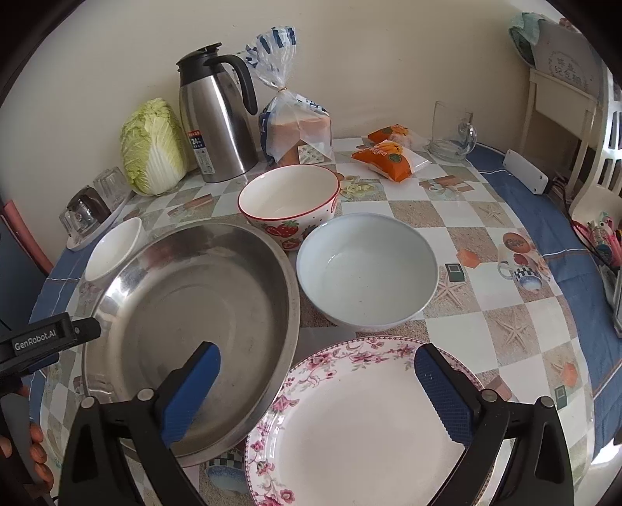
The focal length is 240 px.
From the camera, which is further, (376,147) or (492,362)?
(376,147)

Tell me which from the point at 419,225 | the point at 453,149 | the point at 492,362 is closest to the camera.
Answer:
the point at 492,362

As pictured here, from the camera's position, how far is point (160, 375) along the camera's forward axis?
164mm

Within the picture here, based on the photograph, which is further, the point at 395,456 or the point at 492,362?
the point at 492,362

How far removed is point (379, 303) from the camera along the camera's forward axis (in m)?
0.205

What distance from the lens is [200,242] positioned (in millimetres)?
234

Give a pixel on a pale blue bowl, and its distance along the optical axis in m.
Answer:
(367, 269), 0.221 m

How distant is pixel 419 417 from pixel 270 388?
11.7 centimetres

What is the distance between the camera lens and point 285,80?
11.71 inches

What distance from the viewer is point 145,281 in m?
0.221

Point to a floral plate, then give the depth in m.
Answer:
(362, 424), 0.153 m

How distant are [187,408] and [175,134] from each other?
0.505 metres

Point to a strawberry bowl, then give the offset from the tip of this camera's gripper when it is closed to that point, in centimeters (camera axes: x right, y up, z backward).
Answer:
(287, 198), offset (-3.8, 13.8, -17.8)

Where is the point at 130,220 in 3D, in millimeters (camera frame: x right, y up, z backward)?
(-278, 81, -273)

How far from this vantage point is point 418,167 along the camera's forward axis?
33.7 centimetres

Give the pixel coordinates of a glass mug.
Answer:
(453, 132)

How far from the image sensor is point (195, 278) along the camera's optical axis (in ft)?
0.739

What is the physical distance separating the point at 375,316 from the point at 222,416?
5.80 inches

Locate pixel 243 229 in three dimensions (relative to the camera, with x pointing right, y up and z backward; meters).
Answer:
(-0.067, 0.043, -0.214)

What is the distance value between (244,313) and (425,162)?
13.97 inches

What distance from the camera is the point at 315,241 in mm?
208
